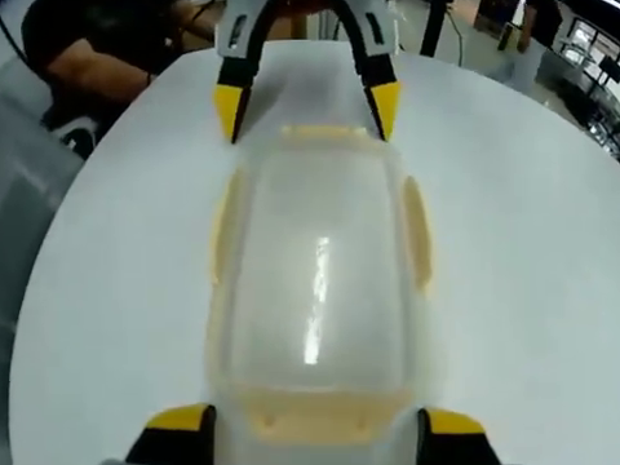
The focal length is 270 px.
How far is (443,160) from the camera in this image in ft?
0.66

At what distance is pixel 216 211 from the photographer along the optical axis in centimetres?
17.0

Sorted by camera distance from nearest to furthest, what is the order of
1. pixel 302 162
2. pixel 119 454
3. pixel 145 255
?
pixel 119 454 → pixel 145 255 → pixel 302 162

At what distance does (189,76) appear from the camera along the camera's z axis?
29.2cm

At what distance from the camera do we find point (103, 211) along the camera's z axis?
0.18 m

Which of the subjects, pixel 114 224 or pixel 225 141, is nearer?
pixel 114 224

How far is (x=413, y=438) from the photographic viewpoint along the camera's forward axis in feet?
0.33

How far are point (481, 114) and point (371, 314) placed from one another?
0.28 meters

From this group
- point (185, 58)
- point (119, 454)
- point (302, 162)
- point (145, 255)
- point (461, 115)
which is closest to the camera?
point (119, 454)

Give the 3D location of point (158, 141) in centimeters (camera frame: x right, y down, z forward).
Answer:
(-13.9, -9.0, 21.6)

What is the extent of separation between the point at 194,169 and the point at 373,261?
0.15 m

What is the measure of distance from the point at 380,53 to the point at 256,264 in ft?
0.55

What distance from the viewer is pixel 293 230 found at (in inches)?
6.35

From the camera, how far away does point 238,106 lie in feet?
0.61

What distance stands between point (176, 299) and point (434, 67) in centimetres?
42.4

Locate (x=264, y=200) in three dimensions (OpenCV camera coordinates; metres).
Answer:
(-0.029, -0.021, 0.173)

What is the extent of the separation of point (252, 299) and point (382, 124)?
0.514ft

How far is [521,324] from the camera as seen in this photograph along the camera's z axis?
0.426 ft

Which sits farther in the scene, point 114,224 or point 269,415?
point 114,224

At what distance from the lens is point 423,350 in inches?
4.89

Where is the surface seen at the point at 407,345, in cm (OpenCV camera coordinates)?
(5.1, 5.7, 12.6)

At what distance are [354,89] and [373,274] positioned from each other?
20.5 centimetres

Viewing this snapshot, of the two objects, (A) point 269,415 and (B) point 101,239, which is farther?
(B) point 101,239
